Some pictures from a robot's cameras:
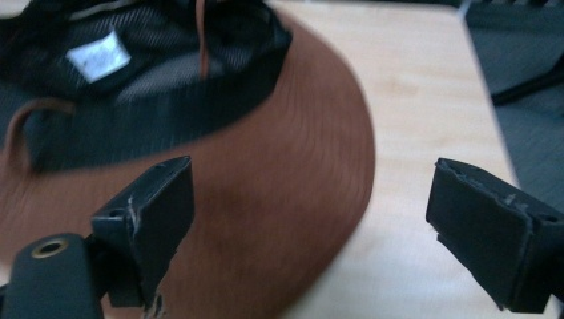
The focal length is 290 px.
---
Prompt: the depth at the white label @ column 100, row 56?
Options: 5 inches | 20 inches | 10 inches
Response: 10 inches

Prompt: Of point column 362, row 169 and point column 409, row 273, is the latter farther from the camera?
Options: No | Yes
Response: No

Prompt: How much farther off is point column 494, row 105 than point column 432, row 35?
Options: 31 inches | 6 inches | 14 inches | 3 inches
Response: 31 inches

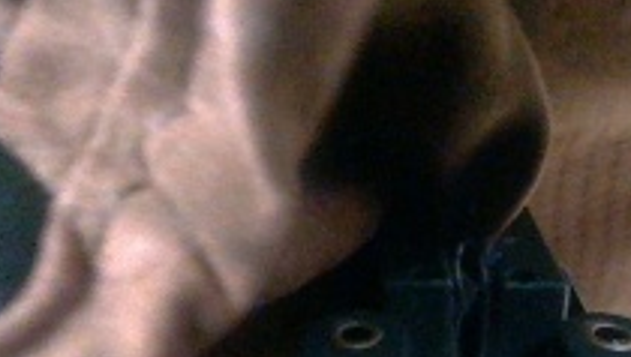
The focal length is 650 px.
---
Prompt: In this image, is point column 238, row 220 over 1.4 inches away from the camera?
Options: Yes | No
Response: Yes

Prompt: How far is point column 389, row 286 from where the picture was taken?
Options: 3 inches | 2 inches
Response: 3 inches

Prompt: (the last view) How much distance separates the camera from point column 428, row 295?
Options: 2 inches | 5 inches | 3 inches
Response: 3 inches

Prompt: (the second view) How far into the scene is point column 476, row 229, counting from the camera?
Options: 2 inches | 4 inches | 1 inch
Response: 4 inches

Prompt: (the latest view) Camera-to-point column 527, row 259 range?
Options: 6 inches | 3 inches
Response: 3 inches

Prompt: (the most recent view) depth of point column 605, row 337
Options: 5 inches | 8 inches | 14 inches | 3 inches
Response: 3 inches

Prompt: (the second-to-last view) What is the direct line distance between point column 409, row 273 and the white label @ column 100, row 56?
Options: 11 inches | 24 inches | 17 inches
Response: 11 inches

